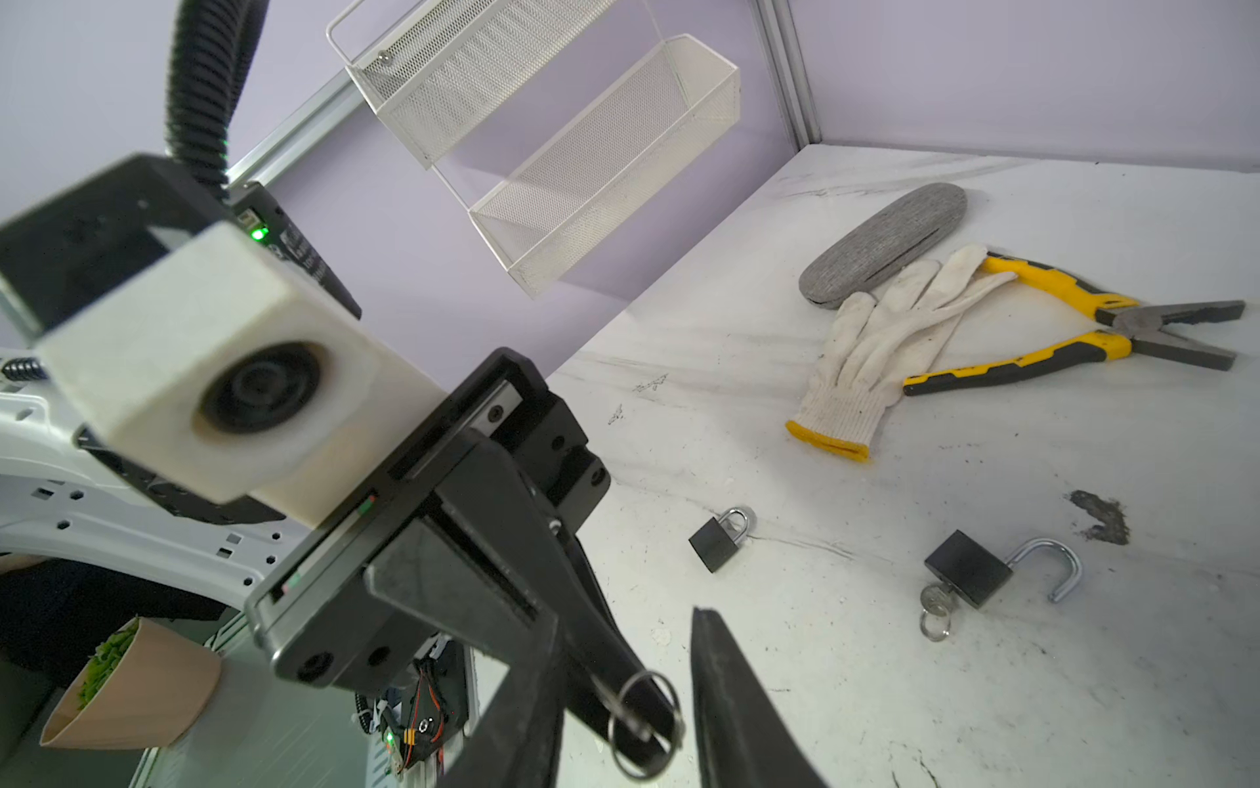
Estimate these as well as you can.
The white work glove is the target; the vertical direction the black padlock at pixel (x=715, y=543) needs to travel in the image is up.
To bring the white work glove to the horizontal middle of the image, push it to the left.
To be horizontally centred in the photo, the grey oval case at pixel (x=903, y=231) would need to move left.
The black padlock is the target; the vertical direction the grey oval case at pixel (x=903, y=231) needs to travel in the image is down.
